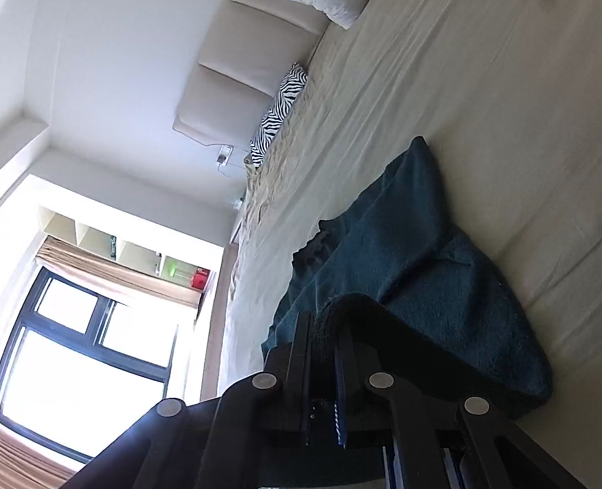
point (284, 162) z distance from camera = 3.7 feet
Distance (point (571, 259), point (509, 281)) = 0.2 feet
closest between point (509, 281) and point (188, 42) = point (509, 281)
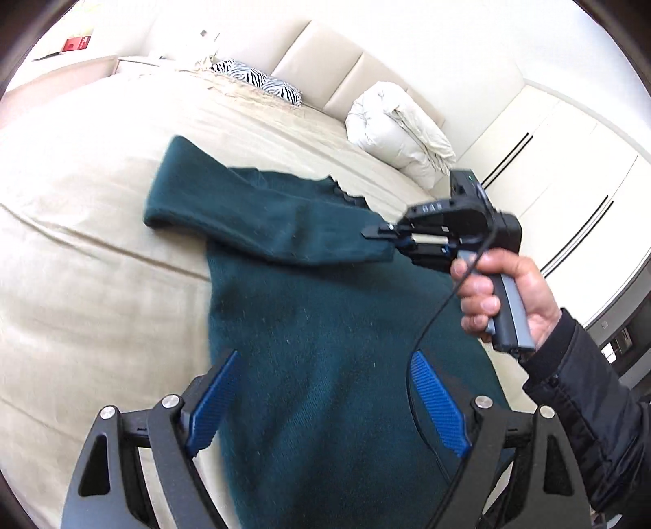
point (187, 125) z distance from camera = 1.1 feet
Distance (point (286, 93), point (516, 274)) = 5.1 feet
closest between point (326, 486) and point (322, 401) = point (326, 486)
